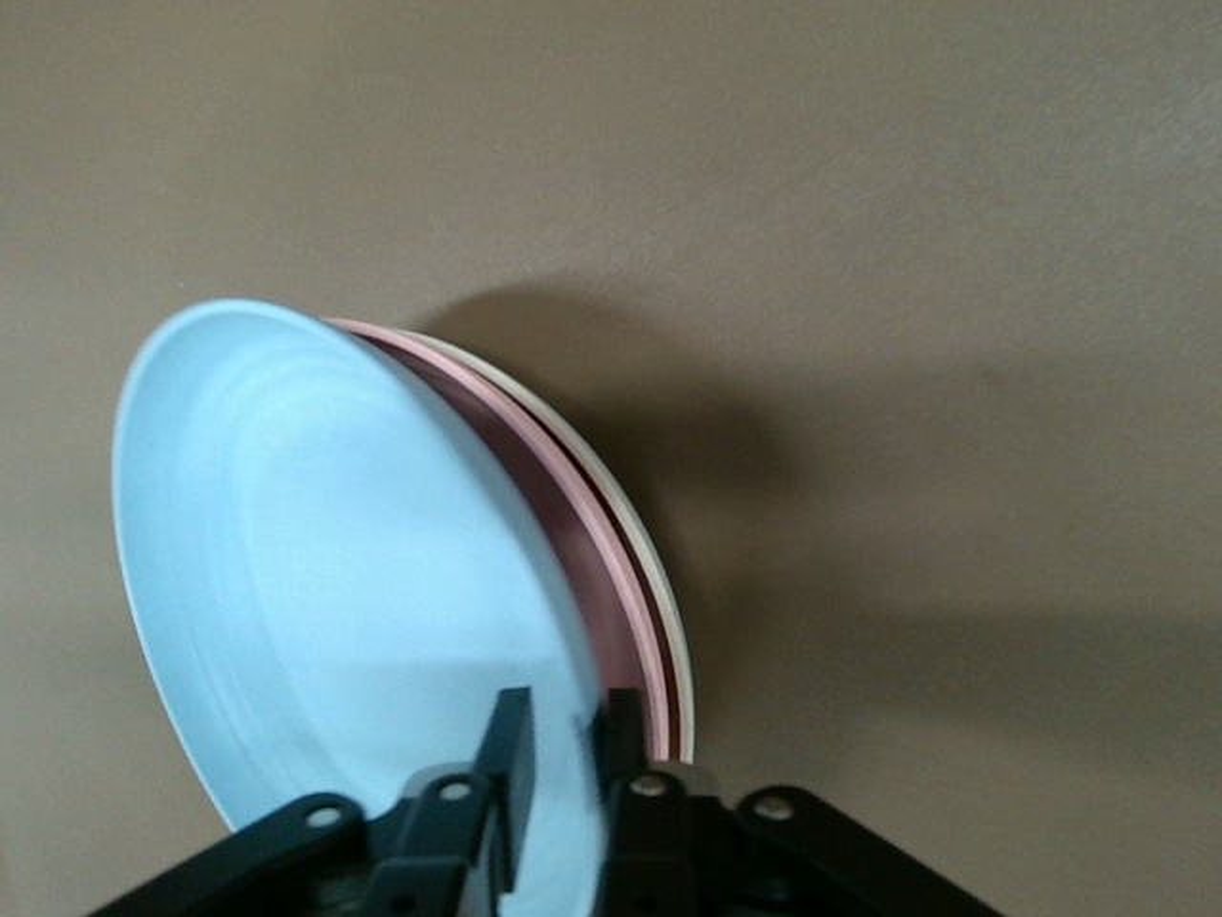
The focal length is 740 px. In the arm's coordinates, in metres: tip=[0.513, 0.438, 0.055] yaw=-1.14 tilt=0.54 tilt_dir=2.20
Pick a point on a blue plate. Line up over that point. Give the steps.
Blue plate: pixel (340, 574)
Spot straight below the gripper: (573, 724)
Error right in the picture: about -0.091 m
Error up in the picture: about 0.014 m
Picture right, in the arm's axes = (cos(yaw), sin(yaw)) = (cos(-1.14), sin(-1.14)) = (0.418, -0.909)
Picture up, in the arm's axes = (-sin(yaw), cos(yaw)) = (0.909, 0.418)
Move = error right * picture right + error up * picture up = -0.091 * (0.418, -0.909) + 0.014 * (0.909, 0.418) = (-0.025, 0.089) m
Target = tip + move = (0.513, 0.438) + (-0.025, 0.089) = (0.488, 0.527) m
Distance to move = sqrt((-0.025)^2 + 0.089^2) = 0.092 m
Lined up to begin with (within 0.02 m)? 0.092 >= 0.02, so no
